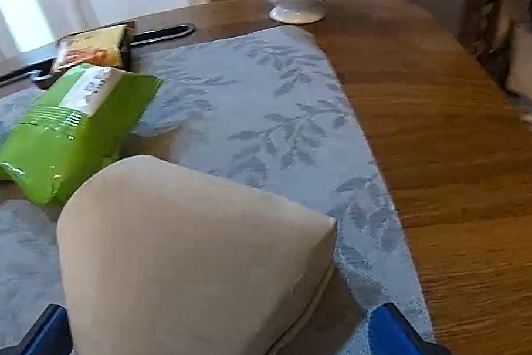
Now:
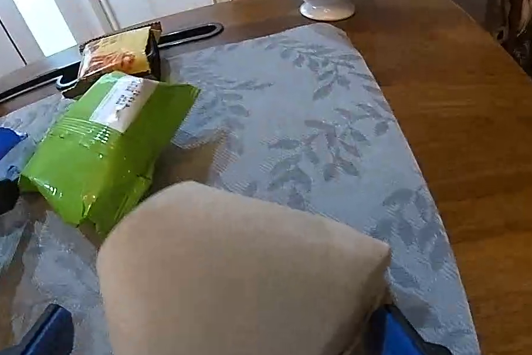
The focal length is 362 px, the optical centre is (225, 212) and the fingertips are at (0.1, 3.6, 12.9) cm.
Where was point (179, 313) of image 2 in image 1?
[134, 279]
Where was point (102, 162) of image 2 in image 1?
[70, 144]
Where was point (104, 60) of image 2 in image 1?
[77, 54]
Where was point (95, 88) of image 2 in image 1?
[66, 77]
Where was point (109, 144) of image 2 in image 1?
[78, 126]
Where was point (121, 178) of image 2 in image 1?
[88, 159]
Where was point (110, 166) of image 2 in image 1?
[78, 148]
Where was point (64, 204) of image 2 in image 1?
[33, 186]
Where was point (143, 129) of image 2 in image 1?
[110, 114]
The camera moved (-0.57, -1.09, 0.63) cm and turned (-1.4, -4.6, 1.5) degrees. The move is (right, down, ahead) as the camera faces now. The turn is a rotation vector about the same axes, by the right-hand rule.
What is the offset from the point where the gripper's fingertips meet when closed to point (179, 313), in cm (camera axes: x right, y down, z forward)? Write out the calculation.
Match in image 1: (134, 279)
Lens distortion: small
Without the rotation = (134, 279) rotated by (1.4, 4.6, -1.5) degrees = (166, 271)
Shift in y = 271 − 313 = -42 px
Pixels from centre = 271 − 212 = 59 px
Depth = (focal length × move down − pixels from centre × move ahead) ÷ shift = (362 × (-1.09) − 59 × 0.63) ÷ (-42) = (-394.58 − 37.17) ÷ (-42) = -431.75 ÷ (-42) = 10.3 cm
Right of the camera = (x − centre x) × depth ÷ focal length = (179 − 225) × 10.3 ÷ 362 = -1.3 cm
Down from the camera = (y − centre y) × depth ÷ focal length = (313 − 212) × 10.3 ÷ 362 = 2.9 cm
From the fingertips = (right, down, depth) − fingertips = (-1.3, 2.9, 10.3) − (0.1, 3.6, 12.9) = (-1.4, -0.7, -2.6) cm
Between the fingers? maybe
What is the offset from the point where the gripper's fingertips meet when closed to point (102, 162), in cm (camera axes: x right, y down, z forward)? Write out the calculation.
Match in image 1: (70, 144)
Lens distortion: too large to triangulate
Depth ≈ 14.7 cm
Right of the camera ≈ -5.2 cm
Down from the camera ≈ -2.1 cm
From the fingertips = (right, down, depth) − fingertips = (-5.2, -2.1, 14.7) − (0.1, 3.6, 12.9) = (-5.3, -5.7, 1.8) cm
Between the fingers? no
